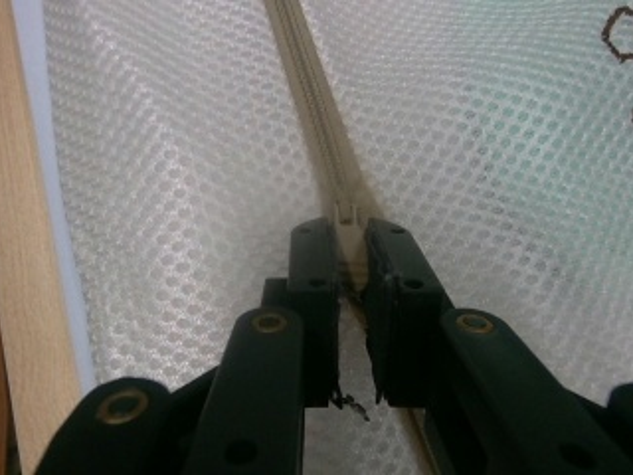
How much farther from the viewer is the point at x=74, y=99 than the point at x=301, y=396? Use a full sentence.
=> From the camera, the point at x=74, y=99 is more distant than the point at x=301, y=396 by 7.3 centimetres.
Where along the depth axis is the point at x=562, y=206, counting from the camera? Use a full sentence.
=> Looking through the camera, the point at x=562, y=206 is about 12.4 centimetres away.
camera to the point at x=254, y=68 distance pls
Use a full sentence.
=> The camera is separated from the point at x=254, y=68 by 14.0 centimetres.
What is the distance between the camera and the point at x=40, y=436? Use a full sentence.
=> The estimated depth of the point at x=40, y=436 from the camera is 12.2 centimetres.
